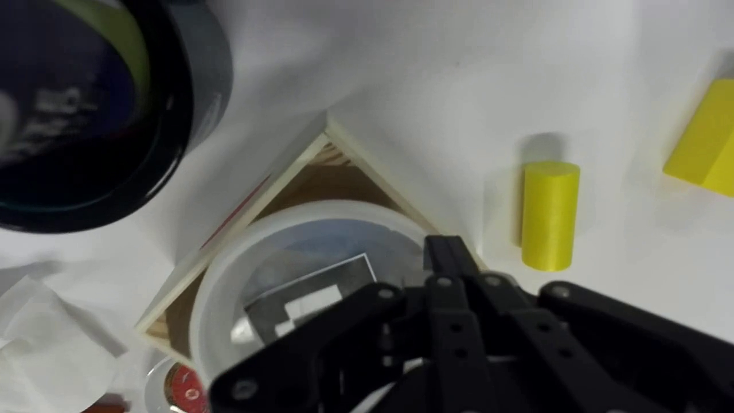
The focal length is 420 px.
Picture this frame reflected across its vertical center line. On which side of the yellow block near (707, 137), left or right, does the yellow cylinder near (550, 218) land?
Right

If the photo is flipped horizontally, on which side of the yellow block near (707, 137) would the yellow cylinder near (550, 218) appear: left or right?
Right

